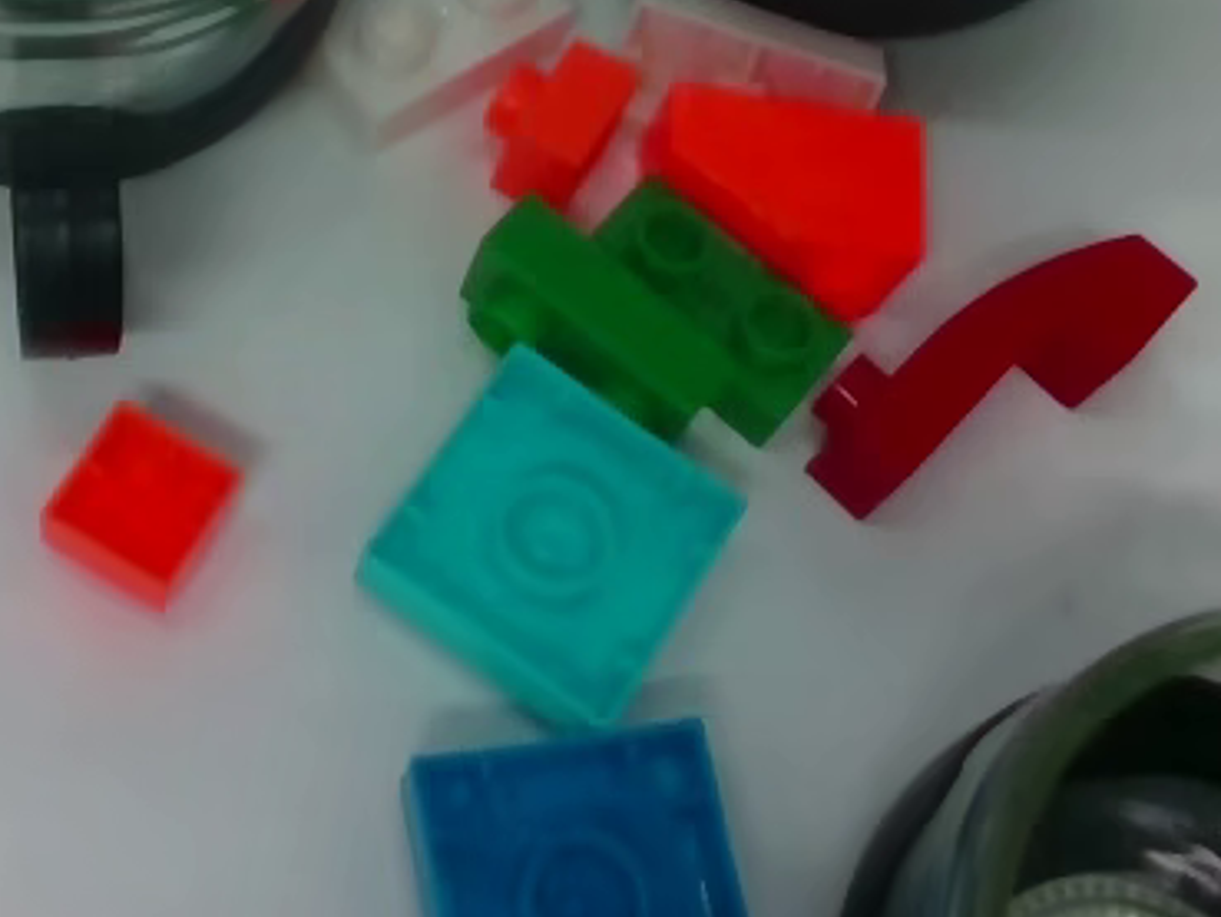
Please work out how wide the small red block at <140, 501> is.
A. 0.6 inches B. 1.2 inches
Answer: A
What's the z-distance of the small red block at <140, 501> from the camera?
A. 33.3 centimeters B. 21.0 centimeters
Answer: B
